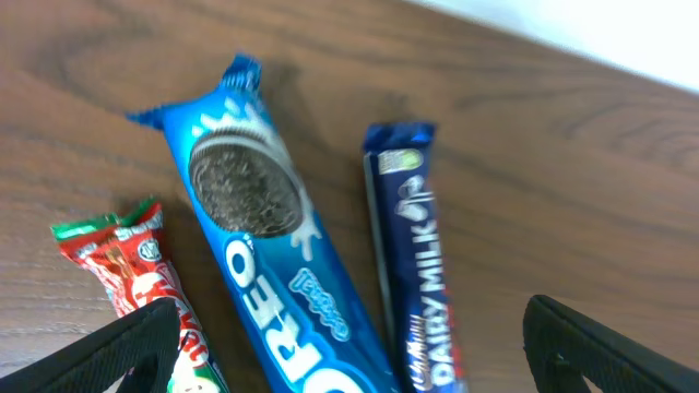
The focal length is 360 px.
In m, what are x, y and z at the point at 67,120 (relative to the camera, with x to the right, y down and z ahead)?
(-0.128, -0.034, 0.161)

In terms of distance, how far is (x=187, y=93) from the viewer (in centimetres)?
17.5

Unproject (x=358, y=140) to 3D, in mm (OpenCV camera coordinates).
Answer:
(7, -29, 191)

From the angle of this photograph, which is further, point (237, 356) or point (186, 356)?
point (237, 356)

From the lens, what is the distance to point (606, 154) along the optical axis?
22.6 cm

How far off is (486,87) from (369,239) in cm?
11.9

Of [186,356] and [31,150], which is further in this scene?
[31,150]

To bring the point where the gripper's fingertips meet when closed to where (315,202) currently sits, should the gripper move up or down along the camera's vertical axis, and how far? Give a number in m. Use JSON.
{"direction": "up", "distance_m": 0.031}

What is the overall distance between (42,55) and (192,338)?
0.488 feet

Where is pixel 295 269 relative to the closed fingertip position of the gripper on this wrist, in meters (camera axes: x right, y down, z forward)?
(-0.019, -0.007, 0.038)

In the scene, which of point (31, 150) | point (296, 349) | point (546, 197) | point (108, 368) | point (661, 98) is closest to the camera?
point (108, 368)

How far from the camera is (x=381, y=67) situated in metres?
0.201

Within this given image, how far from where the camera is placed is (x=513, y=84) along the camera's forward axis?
0.719ft

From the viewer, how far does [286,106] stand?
18.5cm

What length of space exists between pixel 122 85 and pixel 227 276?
11.0 centimetres

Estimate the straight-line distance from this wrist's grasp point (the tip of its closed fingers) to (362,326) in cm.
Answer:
5.0

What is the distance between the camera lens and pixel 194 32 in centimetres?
18.1

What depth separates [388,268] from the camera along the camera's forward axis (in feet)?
0.558

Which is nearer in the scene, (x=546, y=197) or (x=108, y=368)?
(x=108, y=368)

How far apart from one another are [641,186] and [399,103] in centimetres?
17.1

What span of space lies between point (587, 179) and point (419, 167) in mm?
125

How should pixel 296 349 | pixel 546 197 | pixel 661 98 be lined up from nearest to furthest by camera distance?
pixel 296 349, pixel 546 197, pixel 661 98

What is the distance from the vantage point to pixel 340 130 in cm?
18.9

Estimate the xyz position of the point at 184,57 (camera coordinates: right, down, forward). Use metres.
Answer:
(-0.082, -0.070, 0.178)

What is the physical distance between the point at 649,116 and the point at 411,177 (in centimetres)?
19.6

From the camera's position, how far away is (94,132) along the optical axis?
16.3cm

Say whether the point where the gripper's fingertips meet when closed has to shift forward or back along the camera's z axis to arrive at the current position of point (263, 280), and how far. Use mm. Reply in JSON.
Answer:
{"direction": "forward", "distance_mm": 36}
